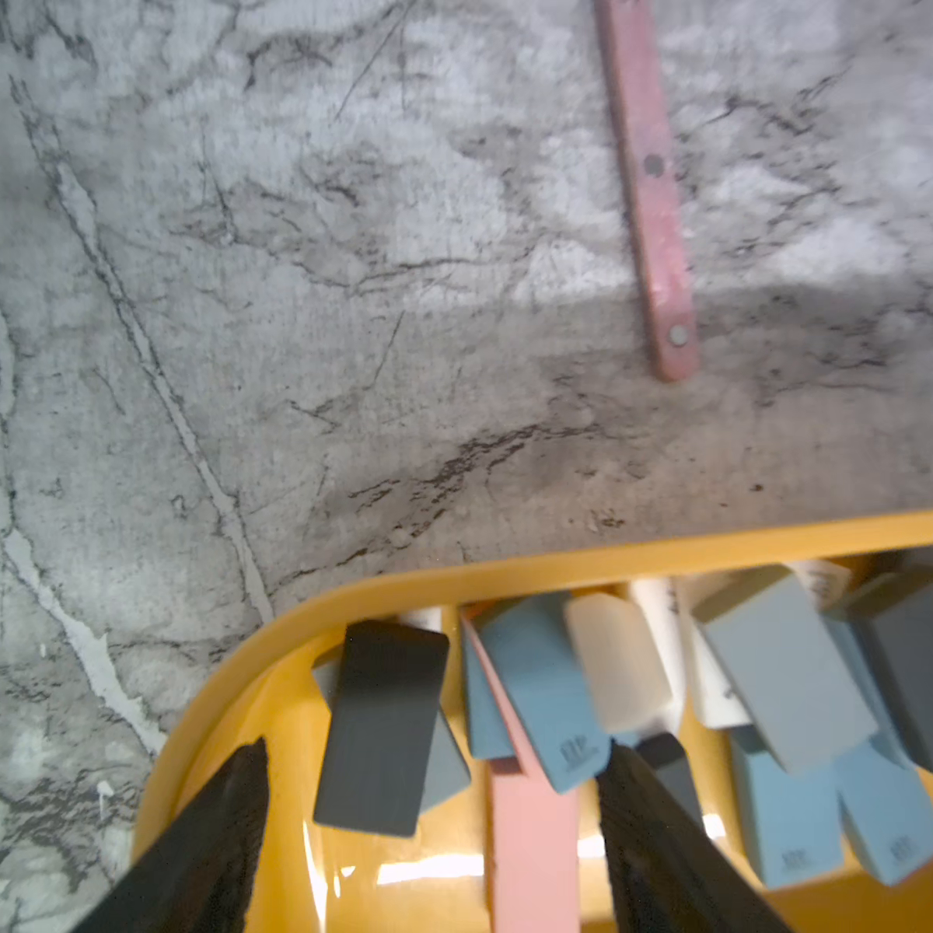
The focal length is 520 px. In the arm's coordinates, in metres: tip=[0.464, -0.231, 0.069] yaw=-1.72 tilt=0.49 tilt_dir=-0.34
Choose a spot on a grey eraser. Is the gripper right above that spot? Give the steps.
Grey eraser: at (449, 776)
Going straight down, the gripper lands at: (417, 731)
Error right in the picture: about 0.009 m
Error up in the picture: about -0.017 m
Picture right, in the arm's axes = (cos(yaw), sin(yaw)) = (cos(-1.72), sin(-1.72)) = (-0.149, -0.989)
Picture up, in the arm's axes = (-sin(yaw), cos(yaw)) = (0.989, -0.149)
Move = error right * picture right + error up * picture up = 0.009 * (-0.149, -0.989) + (-0.017) * (0.989, -0.149) = (-0.018, -0.006) m
Target = tip + move = (0.464, -0.231) + (-0.018, -0.006) = (0.446, -0.237) m
Length of the move = sqrt((-0.018)^2 + (-0.006)^2) = 0.019 m
Lined up (within 0.02 m)? 0.019 < 0.02, so yes
